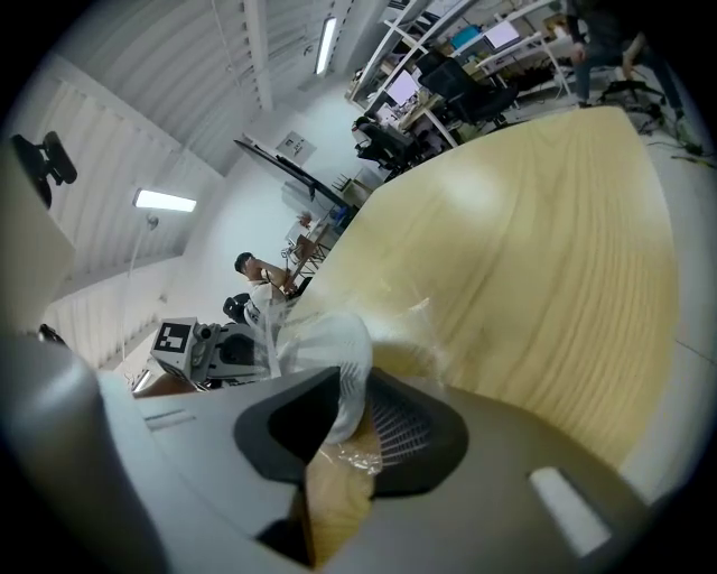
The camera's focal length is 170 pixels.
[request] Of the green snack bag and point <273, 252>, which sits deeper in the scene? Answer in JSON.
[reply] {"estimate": null}
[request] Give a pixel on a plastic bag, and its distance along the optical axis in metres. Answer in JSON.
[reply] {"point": [430, 326], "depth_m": 0.119}
